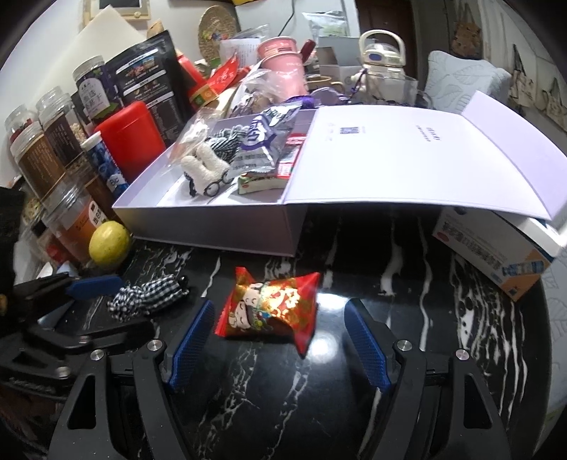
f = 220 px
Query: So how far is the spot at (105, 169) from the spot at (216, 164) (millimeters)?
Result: Around 168 mm, point to point.
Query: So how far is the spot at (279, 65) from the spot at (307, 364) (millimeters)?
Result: Around 449 mm, point to point.
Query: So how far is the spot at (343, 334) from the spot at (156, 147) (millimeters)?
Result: Around 350 mm, point to point.
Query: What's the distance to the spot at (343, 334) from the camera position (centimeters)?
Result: Close to 13.6 cm.
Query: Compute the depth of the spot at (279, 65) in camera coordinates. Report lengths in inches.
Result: Close to 12.2 in.
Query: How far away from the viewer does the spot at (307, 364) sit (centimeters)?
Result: About 12.8 cm.
